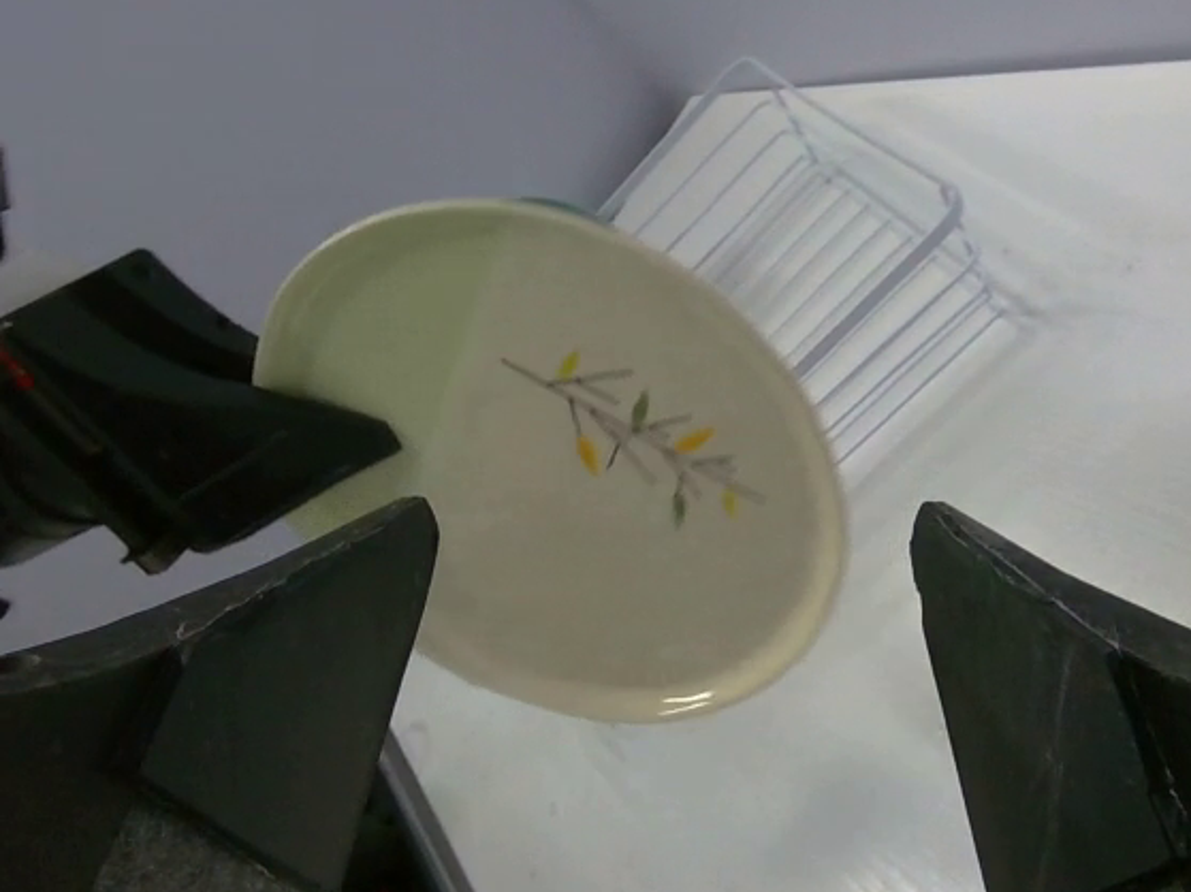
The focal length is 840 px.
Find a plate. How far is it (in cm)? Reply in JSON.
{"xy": [620, 462], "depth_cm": 27.1}
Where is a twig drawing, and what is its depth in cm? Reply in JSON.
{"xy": [667, 440], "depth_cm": 26.2}
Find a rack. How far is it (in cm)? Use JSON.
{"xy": [837, 244], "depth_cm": 64.0}
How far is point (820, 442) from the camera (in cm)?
24.5
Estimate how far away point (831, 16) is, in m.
0.658
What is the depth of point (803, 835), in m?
0.438
